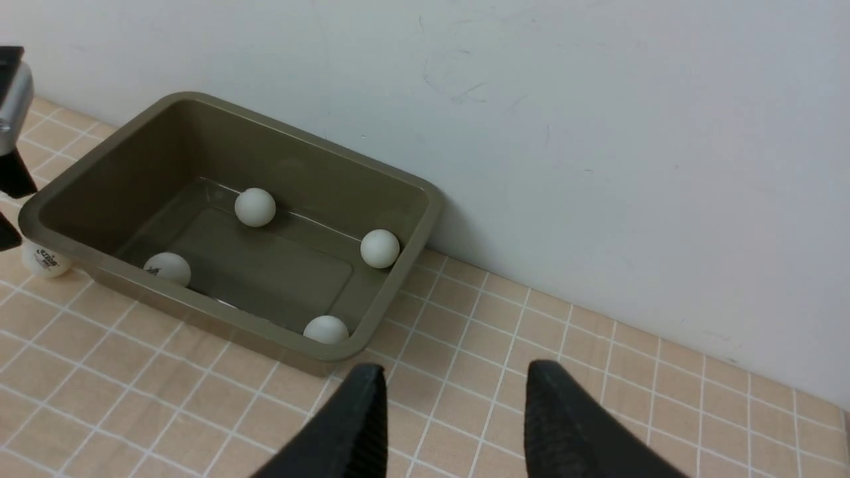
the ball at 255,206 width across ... 4.0cm
